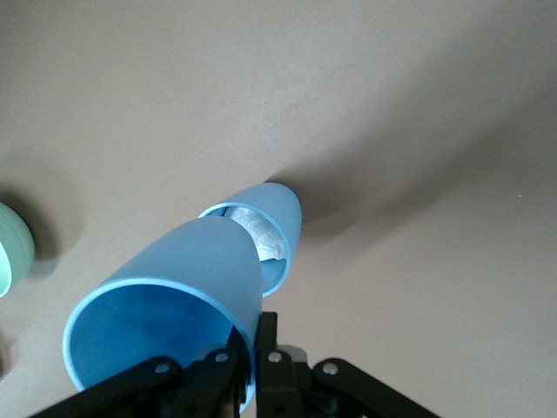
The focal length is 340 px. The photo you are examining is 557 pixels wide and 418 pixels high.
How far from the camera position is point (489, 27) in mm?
251

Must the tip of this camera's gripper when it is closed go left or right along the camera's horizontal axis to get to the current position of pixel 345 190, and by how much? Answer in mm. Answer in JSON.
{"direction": "right", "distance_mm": 73}

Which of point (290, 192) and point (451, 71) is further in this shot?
point (290, 192)

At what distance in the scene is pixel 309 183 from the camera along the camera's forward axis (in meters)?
0.33

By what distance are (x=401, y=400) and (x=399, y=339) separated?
0.960 ft

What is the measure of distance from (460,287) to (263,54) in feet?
0.94

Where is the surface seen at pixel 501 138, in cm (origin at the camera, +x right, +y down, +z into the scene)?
(18.1, -5.9, 27.3)

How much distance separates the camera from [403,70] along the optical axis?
275mm

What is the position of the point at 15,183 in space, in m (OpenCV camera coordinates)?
(-0.338, -0.034, 0.424)

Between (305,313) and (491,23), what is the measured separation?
0.31 m

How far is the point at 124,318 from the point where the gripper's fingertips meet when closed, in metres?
0.07

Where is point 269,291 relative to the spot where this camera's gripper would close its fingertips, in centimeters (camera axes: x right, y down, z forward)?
(0.2, 0.3, 9.7)

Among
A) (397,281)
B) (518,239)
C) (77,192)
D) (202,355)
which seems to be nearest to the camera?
(202,355)

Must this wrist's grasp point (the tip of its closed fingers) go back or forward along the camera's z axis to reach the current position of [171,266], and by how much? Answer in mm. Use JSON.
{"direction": "back", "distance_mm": 38}

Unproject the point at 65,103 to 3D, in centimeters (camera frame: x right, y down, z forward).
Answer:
(-23.6, -11.8, 36.6)

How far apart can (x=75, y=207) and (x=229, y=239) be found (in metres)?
0.34

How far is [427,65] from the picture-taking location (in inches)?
10.59

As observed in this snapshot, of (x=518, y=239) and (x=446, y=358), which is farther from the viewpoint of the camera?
(x=446, y=358)

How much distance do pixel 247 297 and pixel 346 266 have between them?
22.2cm

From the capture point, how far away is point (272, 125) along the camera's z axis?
0.32 m

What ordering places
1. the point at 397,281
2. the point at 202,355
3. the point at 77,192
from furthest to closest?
the point at 77,192 → the point at 397,281 → the point at 202,355

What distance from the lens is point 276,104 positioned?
1.016 feet

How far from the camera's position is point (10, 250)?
0.40 m

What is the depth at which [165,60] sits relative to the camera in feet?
1.06

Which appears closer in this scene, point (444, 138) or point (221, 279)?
point (221, 279)

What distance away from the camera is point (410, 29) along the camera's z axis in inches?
10.39

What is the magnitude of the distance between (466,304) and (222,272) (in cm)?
28.8
